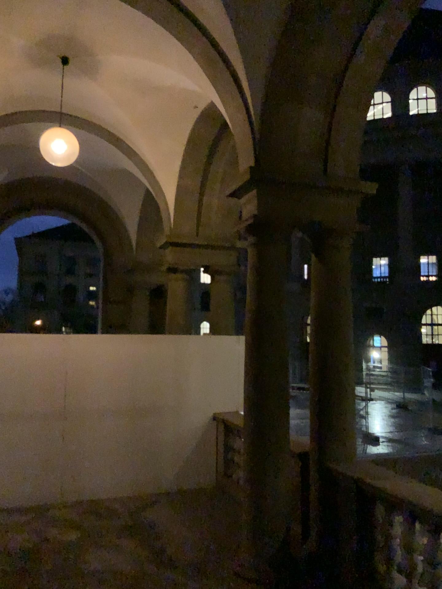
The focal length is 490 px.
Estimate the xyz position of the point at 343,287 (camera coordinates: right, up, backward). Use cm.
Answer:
(113, 0, -452)

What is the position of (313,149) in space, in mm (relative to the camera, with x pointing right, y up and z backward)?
(852, 1270, -4512)

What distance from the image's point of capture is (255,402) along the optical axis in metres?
4.18

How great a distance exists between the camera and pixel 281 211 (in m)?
4.36

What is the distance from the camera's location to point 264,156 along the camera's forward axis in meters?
4.31

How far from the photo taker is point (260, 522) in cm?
408

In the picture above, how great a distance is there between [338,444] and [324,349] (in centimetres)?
84

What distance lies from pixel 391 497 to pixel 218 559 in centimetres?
180

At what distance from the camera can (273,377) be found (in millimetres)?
4195

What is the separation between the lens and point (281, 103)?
4.27 m

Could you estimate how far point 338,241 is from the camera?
14.8ft

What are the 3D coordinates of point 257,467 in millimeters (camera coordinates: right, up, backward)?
(316, -1498, -4121)

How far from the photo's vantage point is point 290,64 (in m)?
4.16

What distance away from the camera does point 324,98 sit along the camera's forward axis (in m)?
4.41
